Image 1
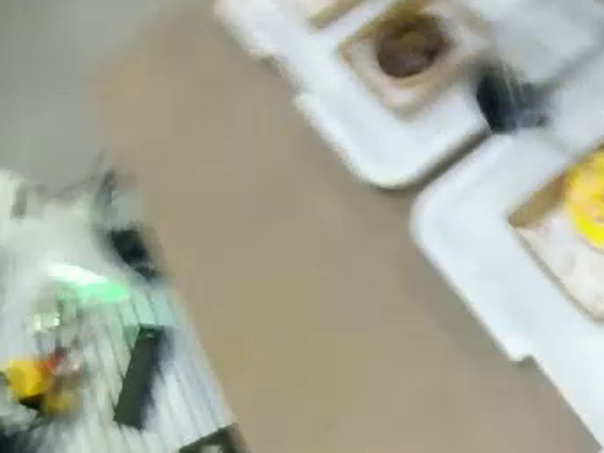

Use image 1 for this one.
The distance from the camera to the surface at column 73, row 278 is 933mm.
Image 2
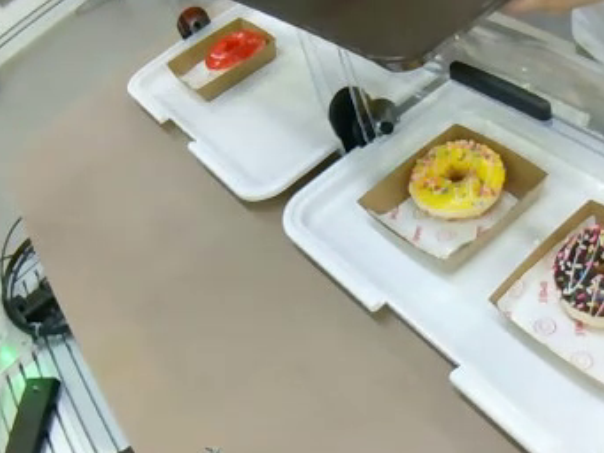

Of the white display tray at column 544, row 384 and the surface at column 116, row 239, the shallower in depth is the white display tray at column 544, row 384.
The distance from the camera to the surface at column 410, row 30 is 499mm.
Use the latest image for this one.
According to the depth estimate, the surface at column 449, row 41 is 454mm from the camera.
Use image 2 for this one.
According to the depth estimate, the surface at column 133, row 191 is 844mm from the camera.
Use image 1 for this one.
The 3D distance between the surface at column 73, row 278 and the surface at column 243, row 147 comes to 368mm.
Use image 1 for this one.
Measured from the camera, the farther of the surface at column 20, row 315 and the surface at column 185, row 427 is the surface at column 20, row 315.
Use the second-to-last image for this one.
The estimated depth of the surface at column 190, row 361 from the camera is 846mm.
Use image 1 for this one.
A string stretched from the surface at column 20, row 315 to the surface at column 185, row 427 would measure 445mm.
